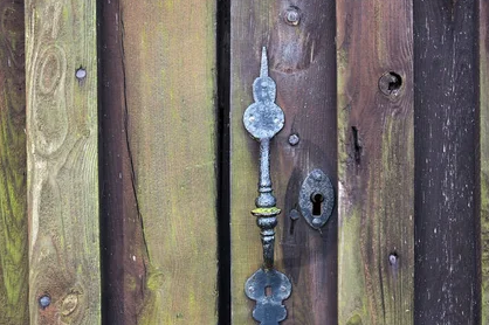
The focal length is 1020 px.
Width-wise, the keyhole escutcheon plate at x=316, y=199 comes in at 4.0 cm.
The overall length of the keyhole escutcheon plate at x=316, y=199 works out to 6.8 cm.
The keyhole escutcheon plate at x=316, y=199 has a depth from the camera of 119.8 cm.
